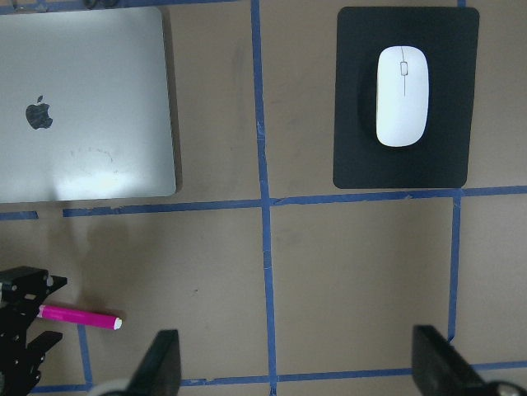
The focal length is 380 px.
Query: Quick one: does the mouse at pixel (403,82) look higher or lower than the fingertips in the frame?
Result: higher
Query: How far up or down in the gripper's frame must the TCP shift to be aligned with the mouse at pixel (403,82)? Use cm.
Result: 16.0cm up
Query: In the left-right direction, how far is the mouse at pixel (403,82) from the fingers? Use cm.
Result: 14.1cm to the right
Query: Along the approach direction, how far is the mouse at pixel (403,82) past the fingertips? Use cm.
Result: 28.8cm
